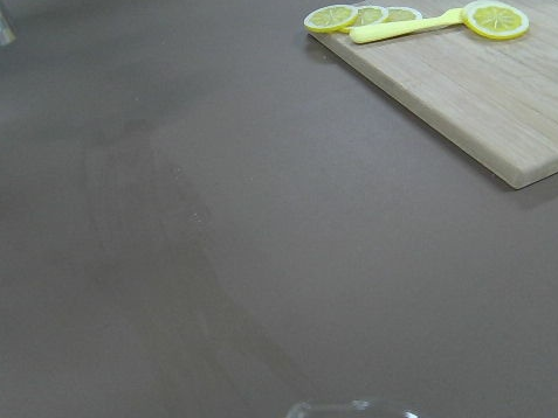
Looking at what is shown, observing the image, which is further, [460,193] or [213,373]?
[460,193]

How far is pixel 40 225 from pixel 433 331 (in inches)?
11.31

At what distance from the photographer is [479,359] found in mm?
278

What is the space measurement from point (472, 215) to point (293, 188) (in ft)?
0.424

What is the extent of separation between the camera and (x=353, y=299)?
0.318m

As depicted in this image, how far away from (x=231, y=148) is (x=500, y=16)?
0.296 m

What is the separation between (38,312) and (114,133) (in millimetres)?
199

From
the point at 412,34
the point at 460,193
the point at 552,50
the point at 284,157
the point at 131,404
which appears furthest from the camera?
the point at 412,34

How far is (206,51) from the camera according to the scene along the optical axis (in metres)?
0.598

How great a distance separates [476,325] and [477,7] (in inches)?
14.39

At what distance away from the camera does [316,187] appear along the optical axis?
1.317 ft

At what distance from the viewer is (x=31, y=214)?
41.7 cm

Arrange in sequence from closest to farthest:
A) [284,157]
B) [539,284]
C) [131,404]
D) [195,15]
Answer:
[131,404] → [539,284] → [284,157] → [195,15]

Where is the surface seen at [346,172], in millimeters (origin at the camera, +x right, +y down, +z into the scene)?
(52, -28, 410)

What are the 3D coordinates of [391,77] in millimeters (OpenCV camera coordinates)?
(99, -116, 478)

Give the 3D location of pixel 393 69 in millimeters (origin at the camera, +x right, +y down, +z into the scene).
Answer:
(103, -126, 488)

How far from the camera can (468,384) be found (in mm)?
268

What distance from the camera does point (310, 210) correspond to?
1.253 feet

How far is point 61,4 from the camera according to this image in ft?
2.499

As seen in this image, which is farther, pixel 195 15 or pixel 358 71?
pixel 195 15

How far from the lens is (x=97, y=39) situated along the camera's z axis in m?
0.655

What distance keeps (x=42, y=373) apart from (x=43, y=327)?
0.110ft
